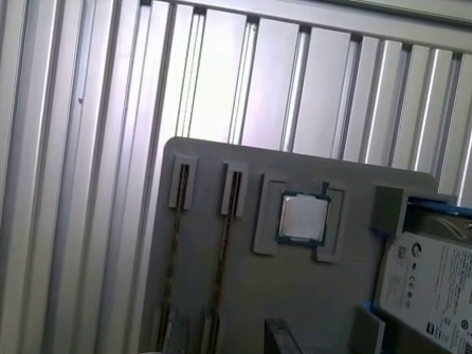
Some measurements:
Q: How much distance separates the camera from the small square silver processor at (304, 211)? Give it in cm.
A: It's 29.7 cm away.
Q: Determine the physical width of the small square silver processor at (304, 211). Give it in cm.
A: Something like 3.2 cm.
